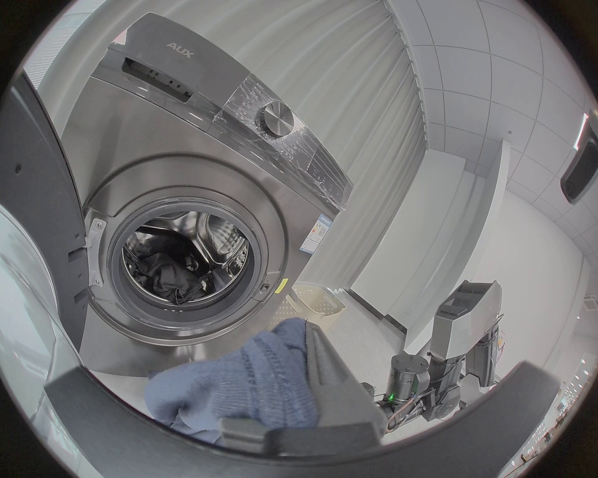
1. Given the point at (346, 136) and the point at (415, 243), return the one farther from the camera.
The point at (415, 243).
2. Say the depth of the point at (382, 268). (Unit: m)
Roughly 2.29m.
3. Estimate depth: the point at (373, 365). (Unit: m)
Roughly 1.00m.
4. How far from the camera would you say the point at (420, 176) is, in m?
Roughly 2.14m.
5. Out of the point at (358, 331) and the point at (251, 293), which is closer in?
The point at (251, 293).
